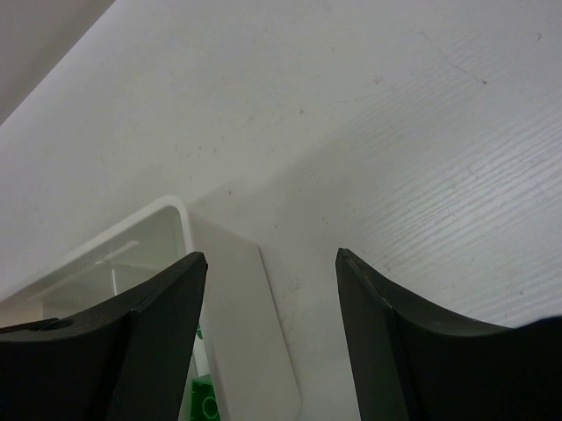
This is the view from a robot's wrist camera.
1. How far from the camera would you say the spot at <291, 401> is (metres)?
Approx. 0.211 m.
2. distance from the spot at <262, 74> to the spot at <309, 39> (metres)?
Approx. 0.048 m.
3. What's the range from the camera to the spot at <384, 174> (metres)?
Approx. 0.230 m.
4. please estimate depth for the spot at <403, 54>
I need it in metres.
Approx. 0.241 m.
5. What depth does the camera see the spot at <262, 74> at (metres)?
Approx. 0.299 m.
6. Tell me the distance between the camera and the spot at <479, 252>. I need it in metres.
Approx. 0.195 m.
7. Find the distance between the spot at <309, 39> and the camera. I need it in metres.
Approx. 0.283 m.
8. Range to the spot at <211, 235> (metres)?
Approx. 0.198 m.
